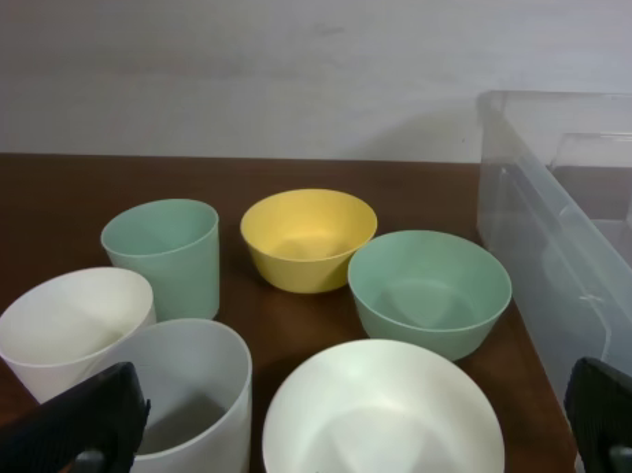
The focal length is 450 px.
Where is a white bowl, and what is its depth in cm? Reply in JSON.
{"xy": [379, 410], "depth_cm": 27.5}
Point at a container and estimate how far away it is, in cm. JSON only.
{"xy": [431, 285], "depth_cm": 38.8}
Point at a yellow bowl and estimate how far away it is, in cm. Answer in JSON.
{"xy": [306, 226], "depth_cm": 44.6}
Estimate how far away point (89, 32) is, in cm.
54.8
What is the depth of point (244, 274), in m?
0.40
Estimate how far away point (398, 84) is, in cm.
57.2
